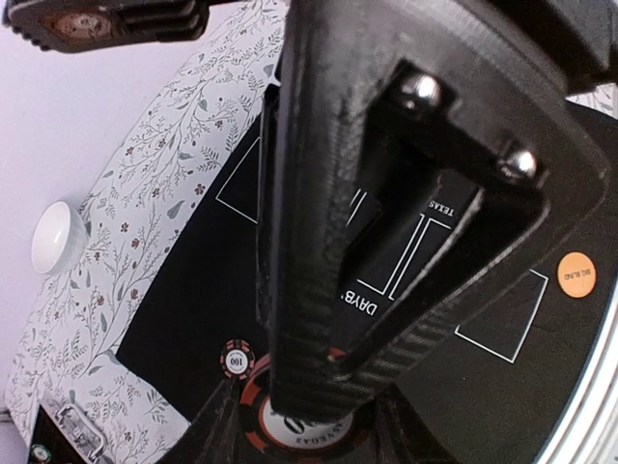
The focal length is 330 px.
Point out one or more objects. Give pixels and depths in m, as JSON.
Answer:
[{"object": "bowl", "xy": [39, 253], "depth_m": 0.418}]

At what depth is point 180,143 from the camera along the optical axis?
0.470 m

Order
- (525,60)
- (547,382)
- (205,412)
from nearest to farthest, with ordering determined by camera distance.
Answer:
(525,60) < (205,412) < (547,382)

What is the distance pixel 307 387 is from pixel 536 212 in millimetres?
52

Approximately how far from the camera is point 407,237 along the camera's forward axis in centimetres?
33.3

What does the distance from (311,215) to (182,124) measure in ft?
1.675

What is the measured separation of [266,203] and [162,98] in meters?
0.544

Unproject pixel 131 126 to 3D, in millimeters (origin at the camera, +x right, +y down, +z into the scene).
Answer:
(-316, -184, 520)

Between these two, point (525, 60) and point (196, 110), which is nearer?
point (525, 60)

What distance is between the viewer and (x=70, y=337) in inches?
16.31

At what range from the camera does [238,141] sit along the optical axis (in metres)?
0.438

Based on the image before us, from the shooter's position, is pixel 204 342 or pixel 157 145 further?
pixel 157 145

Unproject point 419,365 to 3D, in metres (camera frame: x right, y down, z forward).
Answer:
(0.110, 0.134, 0.289)

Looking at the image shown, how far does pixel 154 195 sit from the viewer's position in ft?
1.476

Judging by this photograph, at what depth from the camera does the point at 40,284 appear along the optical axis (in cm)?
46.8

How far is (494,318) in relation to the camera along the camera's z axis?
282 millimetres

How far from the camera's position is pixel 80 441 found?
1.083 feet
